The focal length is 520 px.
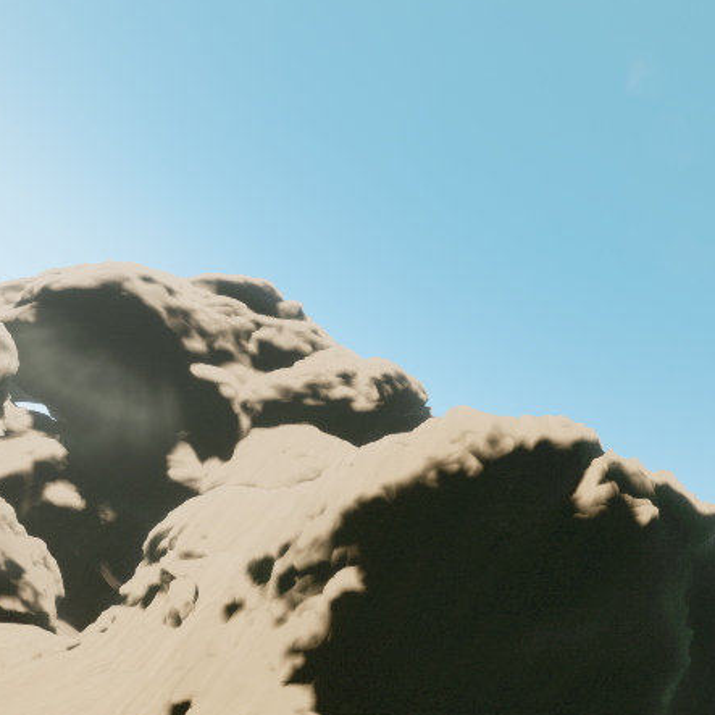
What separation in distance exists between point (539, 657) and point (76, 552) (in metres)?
78.9

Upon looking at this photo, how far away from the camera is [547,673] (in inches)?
1045

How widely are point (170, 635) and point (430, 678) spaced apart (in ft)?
56.2

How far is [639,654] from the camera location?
1072 inches

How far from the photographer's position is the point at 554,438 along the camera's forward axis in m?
28.7

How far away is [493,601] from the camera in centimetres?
2541

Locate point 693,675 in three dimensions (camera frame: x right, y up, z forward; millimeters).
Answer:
(21270, -20002, 33314)

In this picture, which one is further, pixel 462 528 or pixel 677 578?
pixel 677 578

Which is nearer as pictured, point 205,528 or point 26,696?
point 26,696

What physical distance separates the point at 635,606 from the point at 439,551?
10.1 m

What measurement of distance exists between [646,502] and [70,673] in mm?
34925

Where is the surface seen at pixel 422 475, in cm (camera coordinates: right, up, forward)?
(356, -628, 2799)

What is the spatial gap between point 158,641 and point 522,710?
852 inches

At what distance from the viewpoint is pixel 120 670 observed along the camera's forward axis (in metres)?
32.1

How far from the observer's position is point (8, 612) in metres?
59.1

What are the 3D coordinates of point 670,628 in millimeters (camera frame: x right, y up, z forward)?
(16552, -14234, 27638)

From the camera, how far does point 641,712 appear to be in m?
26.9

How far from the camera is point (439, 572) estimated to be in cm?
2703

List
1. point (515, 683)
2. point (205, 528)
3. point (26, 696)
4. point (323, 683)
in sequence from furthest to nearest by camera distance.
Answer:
point (205, 528)
point (26, 696)
point (515, 683)
point (323, 683)

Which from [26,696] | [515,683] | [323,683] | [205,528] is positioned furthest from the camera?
[205,528]

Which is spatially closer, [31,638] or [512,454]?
[512,454]

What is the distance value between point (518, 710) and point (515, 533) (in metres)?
8.40

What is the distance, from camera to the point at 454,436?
94.6ft
